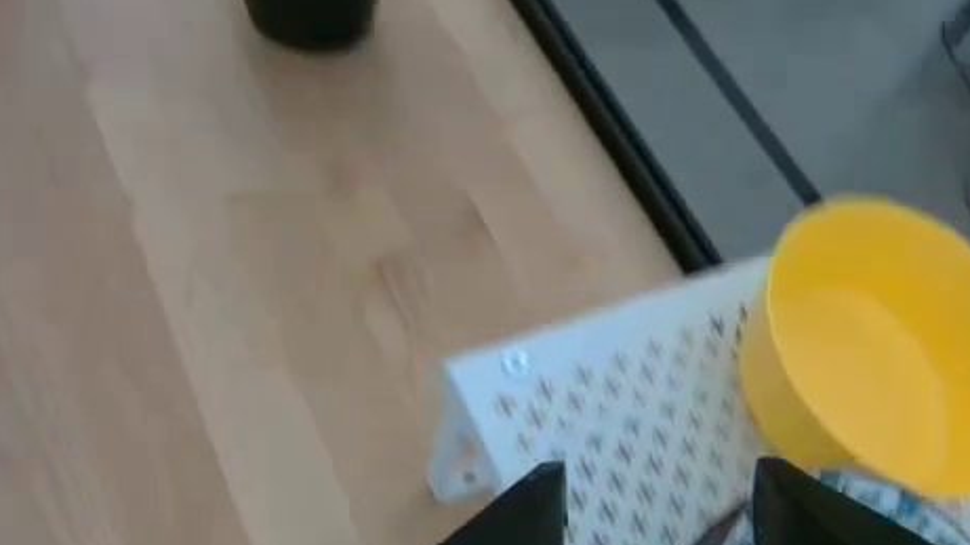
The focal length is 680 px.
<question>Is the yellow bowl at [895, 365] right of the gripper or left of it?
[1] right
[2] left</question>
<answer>1</answer>
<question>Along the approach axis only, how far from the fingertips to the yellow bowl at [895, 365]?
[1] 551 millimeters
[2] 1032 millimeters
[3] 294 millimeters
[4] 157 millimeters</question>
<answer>4</answer>
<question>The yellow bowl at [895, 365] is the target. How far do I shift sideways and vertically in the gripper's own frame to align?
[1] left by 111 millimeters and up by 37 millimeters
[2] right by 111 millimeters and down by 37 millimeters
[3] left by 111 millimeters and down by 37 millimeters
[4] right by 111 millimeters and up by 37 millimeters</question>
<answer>2</answer>
